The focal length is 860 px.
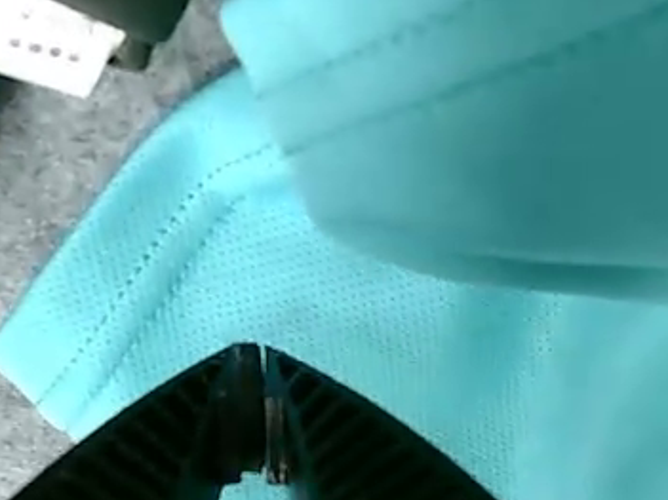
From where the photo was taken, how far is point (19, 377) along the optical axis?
14.7 cm

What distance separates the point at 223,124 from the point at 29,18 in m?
0.04

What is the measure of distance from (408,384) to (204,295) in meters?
0.04

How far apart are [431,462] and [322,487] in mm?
14

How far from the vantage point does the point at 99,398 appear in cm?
14.7

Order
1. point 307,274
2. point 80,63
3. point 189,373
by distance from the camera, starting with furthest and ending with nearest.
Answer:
point 307,274 > point 189,373 > point 80,63

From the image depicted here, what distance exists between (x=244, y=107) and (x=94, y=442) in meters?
0.05

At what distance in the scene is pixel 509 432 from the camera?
0.518ft

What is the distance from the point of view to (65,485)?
0.10m

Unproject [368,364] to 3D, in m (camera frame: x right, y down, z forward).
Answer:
(0.006, 0.020, 0.152)

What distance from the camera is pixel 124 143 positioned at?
0.456 feet

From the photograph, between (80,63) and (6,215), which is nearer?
(80,63)

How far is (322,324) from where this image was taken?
0.487 feet

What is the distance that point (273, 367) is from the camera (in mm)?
128

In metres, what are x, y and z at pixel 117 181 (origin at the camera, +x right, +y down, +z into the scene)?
(-0.034, -0.011, 0.133)

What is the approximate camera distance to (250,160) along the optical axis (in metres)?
0.13

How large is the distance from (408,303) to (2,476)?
0.365ft

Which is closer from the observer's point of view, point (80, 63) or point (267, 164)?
point (80, 63)

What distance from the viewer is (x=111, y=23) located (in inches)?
3.69

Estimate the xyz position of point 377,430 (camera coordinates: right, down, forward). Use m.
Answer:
(0.005, 0.023, 0.110)

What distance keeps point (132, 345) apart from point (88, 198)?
2.6 cm

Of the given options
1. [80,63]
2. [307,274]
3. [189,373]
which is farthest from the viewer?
[307,274]
